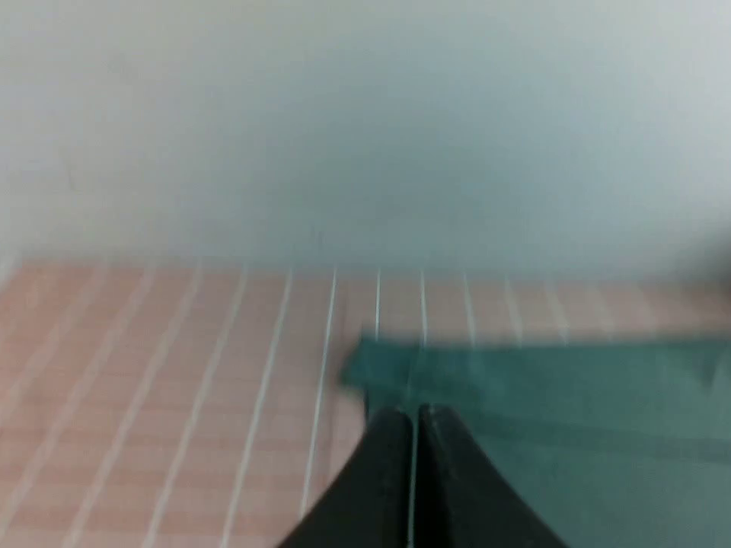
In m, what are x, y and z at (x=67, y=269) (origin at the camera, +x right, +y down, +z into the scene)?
(-0.262, -0.004, 0.625)

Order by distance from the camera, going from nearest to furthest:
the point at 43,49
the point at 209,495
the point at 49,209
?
the point at 209,495 < the point at 43,49 < the point at 49,209

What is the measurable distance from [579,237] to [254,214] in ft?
0.924

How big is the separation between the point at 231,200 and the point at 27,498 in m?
0.271

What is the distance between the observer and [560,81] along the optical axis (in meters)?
0.519

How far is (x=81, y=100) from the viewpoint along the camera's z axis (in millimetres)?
531

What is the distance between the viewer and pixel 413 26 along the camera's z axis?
0.497m

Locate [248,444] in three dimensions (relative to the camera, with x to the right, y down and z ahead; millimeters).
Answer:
(-73, 107, 437)

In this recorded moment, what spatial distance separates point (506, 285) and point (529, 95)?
179mm

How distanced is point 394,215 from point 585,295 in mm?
192

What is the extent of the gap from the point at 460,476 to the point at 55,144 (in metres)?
0.540

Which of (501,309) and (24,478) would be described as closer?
(24,478)

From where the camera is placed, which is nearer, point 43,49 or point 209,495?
point 209,495

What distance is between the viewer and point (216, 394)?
0.478 metres

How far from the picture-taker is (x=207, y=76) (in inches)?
20.45

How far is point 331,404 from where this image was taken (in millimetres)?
473

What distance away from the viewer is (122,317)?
0.560m

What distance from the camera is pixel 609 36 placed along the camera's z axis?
19.78 inches

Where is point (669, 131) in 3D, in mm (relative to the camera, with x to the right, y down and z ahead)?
(244, -115, 544)

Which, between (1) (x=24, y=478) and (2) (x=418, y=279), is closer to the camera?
(1) (x=24, y=478)

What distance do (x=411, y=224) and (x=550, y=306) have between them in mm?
142

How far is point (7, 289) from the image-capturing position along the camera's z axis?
58.8 cm

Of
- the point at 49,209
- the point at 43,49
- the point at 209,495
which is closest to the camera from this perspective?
the point at 209,495
